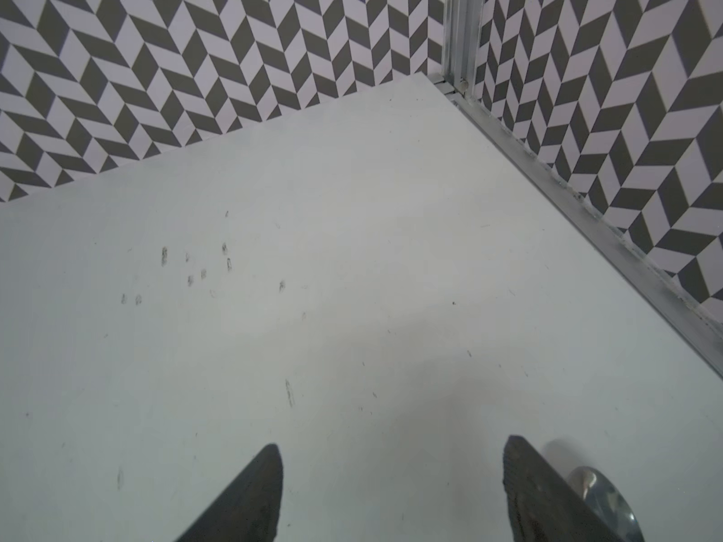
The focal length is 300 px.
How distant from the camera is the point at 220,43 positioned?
340mm

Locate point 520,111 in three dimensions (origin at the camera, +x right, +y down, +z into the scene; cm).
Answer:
(19.1, -17.8, 36.9)

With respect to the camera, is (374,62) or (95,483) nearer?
(95,483)

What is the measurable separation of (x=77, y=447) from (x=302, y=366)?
14.2cm

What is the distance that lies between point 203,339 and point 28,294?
0.600 ft

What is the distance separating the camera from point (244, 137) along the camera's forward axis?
379mm

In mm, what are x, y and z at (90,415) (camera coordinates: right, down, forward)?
(-174, 86, 192)

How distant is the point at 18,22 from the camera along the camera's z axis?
0.936ft

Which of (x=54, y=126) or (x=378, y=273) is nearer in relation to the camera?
(x=378, y=273)

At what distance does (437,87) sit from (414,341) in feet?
1.160

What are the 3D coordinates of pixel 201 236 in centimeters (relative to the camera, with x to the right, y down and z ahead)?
(-14.7, -2.9, 27.9)

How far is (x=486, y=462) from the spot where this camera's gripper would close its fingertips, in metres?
0.094

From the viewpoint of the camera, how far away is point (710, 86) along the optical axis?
0.687ft

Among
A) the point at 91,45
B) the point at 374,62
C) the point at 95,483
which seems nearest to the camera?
the point at 95,483

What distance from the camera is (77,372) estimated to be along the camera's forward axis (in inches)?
8.29

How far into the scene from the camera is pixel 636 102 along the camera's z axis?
0.252 metres

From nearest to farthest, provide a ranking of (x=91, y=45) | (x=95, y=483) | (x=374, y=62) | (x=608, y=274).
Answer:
(x=95, y=483) < (x=608, y=274) < (x=91, y=45) < (x=374, y=62)

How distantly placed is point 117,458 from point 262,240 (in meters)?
0.166

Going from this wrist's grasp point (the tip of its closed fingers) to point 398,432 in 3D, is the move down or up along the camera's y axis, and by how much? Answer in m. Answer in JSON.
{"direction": "down", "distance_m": 0.031}

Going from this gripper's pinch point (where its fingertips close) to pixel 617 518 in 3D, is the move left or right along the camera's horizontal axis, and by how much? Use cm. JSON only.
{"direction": "right", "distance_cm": 10.6}

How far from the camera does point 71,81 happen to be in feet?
1.062

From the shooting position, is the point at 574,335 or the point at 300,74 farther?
the point at 300,74

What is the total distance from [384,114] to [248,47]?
17.0 cm

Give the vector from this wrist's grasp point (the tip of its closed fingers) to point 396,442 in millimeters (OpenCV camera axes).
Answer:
(14, 34, 71)

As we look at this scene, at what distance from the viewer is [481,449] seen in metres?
0.159

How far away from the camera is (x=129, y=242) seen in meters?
0.286

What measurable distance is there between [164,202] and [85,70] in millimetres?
152
